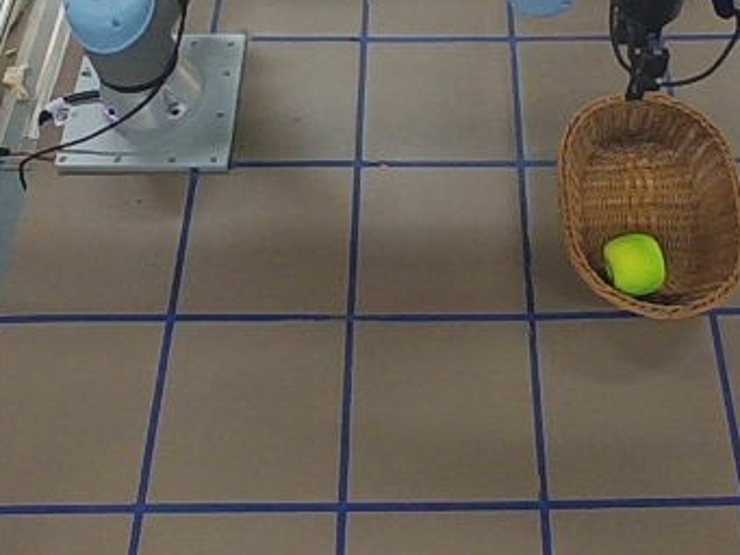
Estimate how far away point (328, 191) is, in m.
1.160
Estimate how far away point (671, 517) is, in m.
0.938
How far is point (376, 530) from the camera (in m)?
0.934
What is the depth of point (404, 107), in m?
1.234
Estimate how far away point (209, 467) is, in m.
0.973
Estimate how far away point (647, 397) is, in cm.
100.8
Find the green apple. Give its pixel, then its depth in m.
(634, 263), 1.000 m
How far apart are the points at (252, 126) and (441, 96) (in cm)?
29.3
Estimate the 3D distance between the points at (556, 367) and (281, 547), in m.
0.396
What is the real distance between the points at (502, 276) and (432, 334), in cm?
12.7
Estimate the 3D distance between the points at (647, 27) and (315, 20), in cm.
62.3
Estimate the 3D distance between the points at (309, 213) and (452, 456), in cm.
39.4
